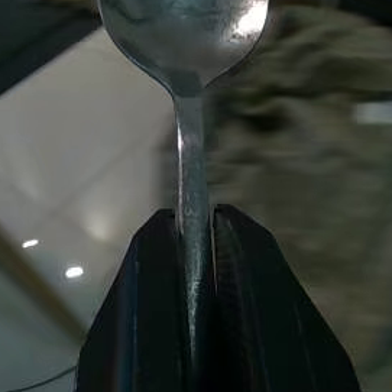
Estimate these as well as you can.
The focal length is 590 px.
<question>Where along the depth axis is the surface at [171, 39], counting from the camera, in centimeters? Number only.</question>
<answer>13.0</answer>
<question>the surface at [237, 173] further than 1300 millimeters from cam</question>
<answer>no</answer>
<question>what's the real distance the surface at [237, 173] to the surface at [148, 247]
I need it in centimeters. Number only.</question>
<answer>58.7</answer>
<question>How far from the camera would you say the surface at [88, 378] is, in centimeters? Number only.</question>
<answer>7.3</answer>
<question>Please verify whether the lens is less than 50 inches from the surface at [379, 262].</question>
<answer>yes</answer>
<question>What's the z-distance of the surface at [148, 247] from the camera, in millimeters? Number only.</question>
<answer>87</answer>
